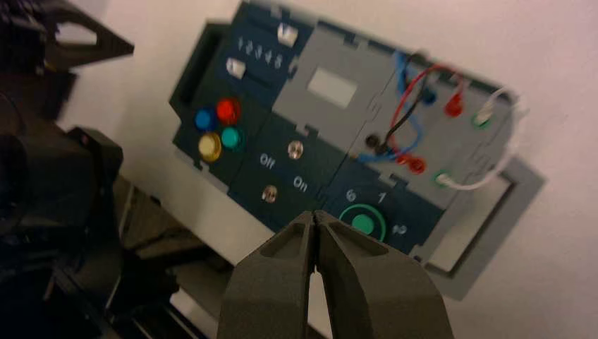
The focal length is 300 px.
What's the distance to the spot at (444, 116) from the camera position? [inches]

10.1 in

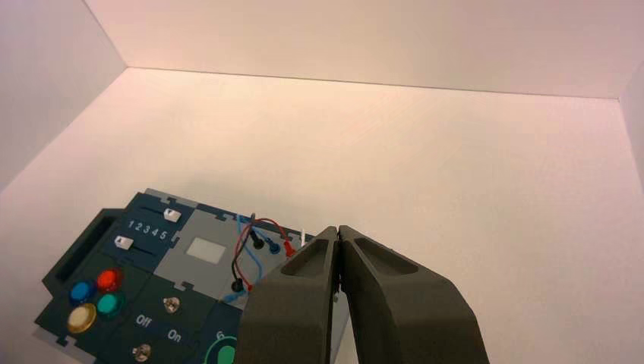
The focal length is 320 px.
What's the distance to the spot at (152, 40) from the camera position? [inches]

30.8 in

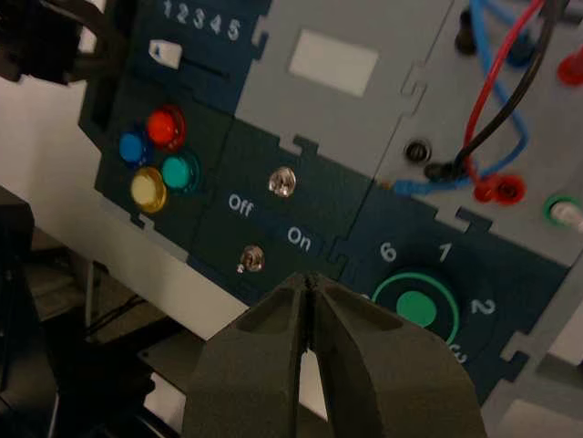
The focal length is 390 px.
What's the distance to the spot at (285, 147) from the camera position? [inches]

9.1 in

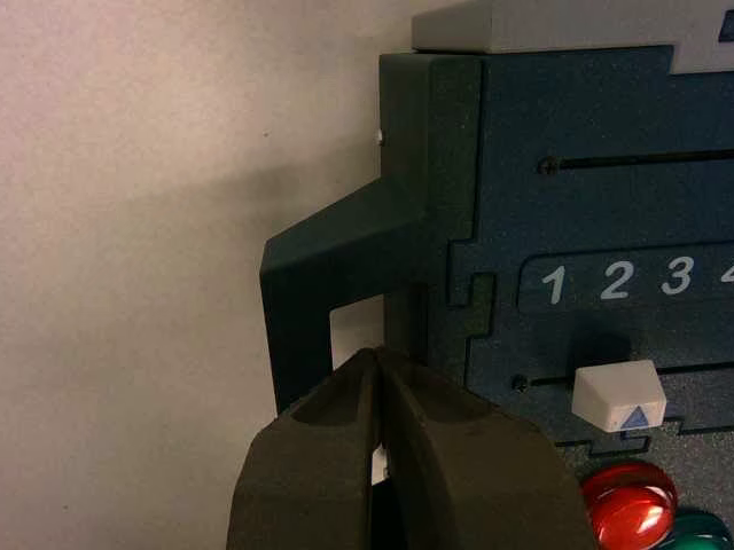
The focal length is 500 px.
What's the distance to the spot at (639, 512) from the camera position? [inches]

5.4 in

